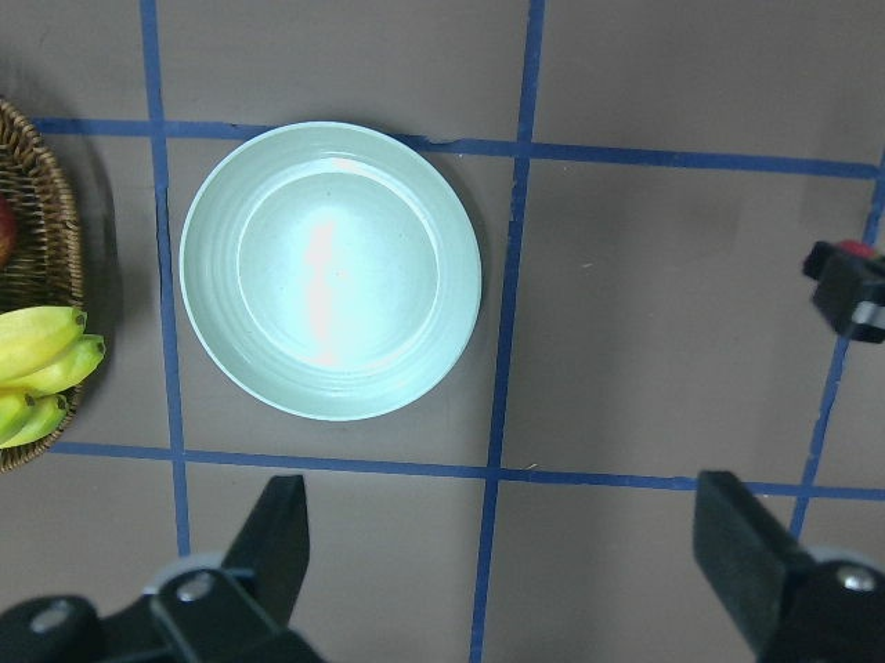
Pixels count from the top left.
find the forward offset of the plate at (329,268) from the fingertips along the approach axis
Moving straight along its axis, the tool tip reaches the level of the plate at (329,268) after 28 centimetres.
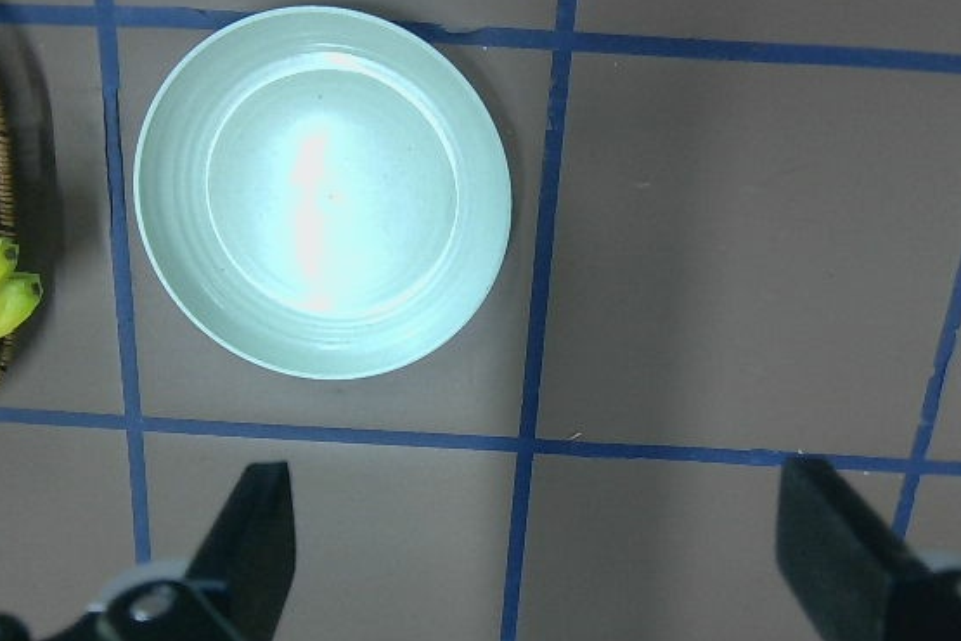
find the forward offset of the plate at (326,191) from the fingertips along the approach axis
Moving straight along its axis, the tool tip reaches the level of the plate at (326,191) after 29 centimetres.
